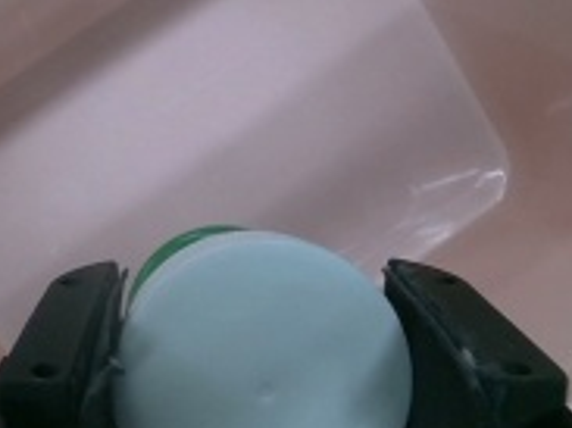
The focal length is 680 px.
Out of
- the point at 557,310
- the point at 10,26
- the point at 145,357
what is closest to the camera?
the point at 145,357

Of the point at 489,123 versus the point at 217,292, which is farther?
the point at 489,123

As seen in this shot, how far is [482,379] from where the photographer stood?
7.7 cm

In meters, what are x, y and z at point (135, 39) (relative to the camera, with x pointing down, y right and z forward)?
(-0.063, -0.055, 0.246)

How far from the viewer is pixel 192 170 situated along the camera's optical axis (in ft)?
0.834

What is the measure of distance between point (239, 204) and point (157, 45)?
0.215ft

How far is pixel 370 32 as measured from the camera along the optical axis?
26.9 cm

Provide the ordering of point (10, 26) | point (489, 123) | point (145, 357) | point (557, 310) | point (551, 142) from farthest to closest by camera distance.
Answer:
point (489, 123), point (551, 142), point (10, 26), point (557, 310), point (145, 357)

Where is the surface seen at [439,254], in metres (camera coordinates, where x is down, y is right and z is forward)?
(0.017, 0.059, 0.279)

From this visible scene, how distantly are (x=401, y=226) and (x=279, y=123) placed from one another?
6.3cm

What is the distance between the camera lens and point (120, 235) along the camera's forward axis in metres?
0.248

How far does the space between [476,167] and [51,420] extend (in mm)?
239

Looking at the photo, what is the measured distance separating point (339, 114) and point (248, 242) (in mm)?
184

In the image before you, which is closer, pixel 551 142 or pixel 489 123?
pixel 551 142

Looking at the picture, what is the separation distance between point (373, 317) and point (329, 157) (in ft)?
0.586

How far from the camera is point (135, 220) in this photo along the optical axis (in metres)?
0.249

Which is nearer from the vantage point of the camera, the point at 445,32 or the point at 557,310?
the point at 557,310

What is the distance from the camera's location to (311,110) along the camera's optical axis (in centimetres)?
26.5

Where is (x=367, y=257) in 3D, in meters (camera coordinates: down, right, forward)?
(0.018, 0.031, 0.274)

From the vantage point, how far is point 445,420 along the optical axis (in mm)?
84

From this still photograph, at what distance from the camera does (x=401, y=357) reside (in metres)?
0.094

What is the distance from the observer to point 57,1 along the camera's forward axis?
23.5 cm

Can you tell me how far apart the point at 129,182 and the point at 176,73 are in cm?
4.4
